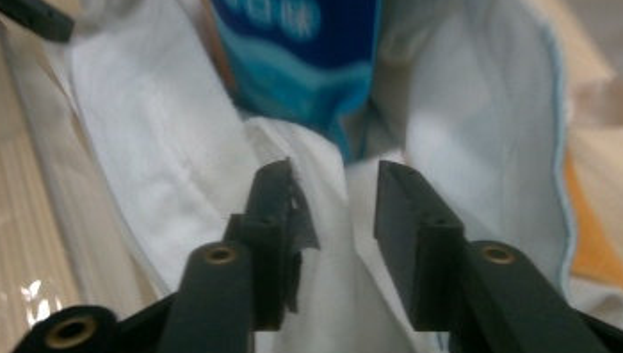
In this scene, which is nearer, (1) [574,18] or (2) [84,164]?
(2) [84,164]

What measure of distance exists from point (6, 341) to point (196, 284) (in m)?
0.166

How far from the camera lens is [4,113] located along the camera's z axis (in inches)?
9.63

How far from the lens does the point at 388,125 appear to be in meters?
0.206

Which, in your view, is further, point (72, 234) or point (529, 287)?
point (72, 234)

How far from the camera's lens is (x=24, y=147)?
226 mm

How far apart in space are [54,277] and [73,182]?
2.11 inches

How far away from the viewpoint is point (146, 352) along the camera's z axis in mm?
63

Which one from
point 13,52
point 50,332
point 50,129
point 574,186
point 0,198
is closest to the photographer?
point 50,332

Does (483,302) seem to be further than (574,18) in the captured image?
No

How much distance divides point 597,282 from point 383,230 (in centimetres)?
12.0

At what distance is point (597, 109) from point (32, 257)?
0.985 feet

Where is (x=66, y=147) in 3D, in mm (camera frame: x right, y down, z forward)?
(-145, -17, 223)

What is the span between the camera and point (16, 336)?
167 mm

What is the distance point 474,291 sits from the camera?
0.067 meters

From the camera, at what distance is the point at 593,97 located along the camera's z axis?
0.213 meters

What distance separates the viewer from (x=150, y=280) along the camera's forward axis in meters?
0.176

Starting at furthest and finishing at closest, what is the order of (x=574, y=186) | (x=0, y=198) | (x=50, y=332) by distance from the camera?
(x=0, y=198) → (x=574, y=186) → (x=50, y=332)

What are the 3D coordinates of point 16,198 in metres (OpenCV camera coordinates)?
(-0.163, 0.012, 0.207)

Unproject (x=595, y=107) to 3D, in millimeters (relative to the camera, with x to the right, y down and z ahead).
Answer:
(151, -37, 209)

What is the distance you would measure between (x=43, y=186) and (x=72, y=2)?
181 millimetres

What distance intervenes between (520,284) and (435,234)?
0.016m

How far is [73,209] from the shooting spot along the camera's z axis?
0.200m
